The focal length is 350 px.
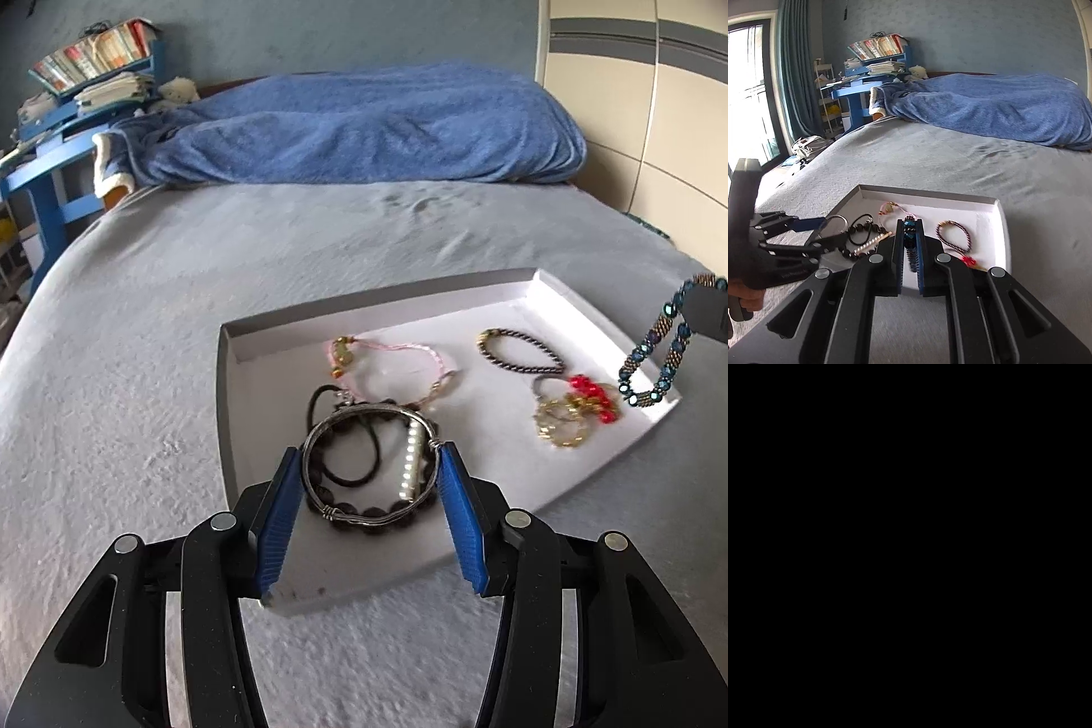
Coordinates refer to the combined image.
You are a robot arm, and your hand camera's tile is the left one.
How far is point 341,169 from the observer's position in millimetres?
747

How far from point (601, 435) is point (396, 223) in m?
0.39

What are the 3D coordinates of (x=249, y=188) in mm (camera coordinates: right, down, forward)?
(-263, -401, 686)

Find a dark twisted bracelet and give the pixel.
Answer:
(521, 350)

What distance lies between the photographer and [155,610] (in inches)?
2.16

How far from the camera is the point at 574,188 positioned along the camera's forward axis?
0.81 m

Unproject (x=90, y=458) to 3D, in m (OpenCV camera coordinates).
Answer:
(-0.191, 0.065, 0.177)

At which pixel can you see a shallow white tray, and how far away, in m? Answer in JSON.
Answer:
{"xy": [261, 348], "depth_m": 0.250}

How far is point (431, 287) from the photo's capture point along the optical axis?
274 mm

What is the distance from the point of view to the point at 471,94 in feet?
2.42

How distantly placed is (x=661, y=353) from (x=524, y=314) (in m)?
0.17

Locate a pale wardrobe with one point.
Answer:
[680, 140]

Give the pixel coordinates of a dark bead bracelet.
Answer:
[373, 512]

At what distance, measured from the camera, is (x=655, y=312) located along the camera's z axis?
326 millimetres

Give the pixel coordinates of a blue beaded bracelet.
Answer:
(652, 358)

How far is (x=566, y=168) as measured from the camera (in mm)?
748

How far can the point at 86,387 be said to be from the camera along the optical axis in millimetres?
225

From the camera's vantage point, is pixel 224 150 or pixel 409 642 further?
pixel 224 150

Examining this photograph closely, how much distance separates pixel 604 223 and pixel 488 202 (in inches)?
11.56

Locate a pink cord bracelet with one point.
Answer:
[389, 358]

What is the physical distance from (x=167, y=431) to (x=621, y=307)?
481 millimetres

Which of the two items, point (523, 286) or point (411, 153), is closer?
point (523, 286)

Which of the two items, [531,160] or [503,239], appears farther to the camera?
[531,160]
